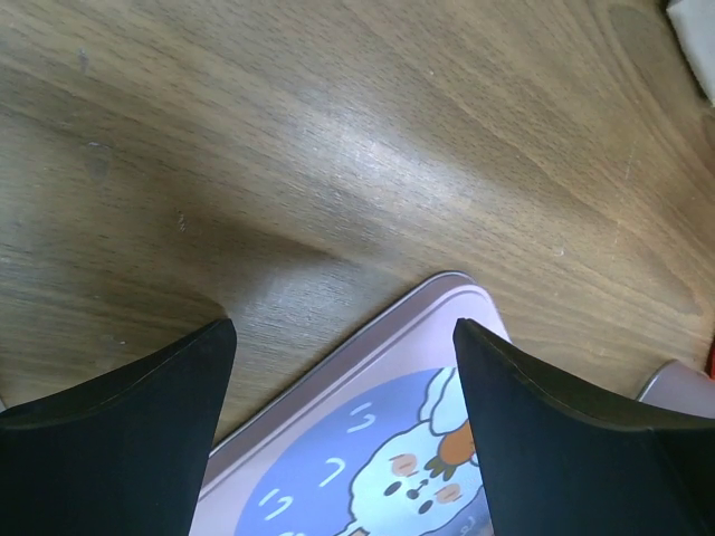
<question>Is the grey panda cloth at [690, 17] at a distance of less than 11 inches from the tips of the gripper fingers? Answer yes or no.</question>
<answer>yes</answer>
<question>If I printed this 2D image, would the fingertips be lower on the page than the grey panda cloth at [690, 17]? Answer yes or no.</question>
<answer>yes</answer>
